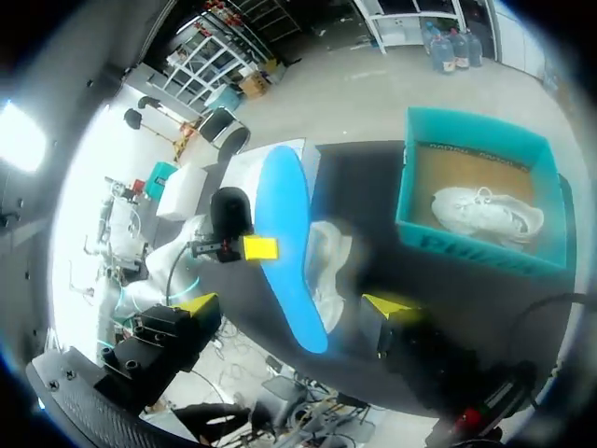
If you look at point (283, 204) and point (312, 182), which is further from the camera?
point (312, 182)

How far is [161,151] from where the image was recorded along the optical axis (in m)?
3.45

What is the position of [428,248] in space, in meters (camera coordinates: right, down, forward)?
(0.295, 0.052, 0.352)

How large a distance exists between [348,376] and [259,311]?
341 millimetres

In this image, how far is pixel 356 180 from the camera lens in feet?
1.75

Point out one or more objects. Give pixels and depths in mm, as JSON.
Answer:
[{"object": "insole", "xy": [288, 252], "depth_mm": 195}]

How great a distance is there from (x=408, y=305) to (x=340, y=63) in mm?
2822

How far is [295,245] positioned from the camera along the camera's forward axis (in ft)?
0.61

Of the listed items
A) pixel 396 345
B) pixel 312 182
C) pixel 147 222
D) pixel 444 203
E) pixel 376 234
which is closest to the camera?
pixel 396 345

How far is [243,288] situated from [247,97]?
138.75 inches

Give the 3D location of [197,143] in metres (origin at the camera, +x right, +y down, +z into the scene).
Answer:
(-1.985, -1.700, 3.517)

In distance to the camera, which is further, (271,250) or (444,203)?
(444,203)

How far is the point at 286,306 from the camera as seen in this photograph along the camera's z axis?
0.22 meters

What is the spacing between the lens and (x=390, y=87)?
1.41m

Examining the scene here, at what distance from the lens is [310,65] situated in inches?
89.37

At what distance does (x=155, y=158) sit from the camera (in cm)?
336.3

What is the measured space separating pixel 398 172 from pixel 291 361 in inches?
23.96

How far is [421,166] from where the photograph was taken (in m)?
0.42
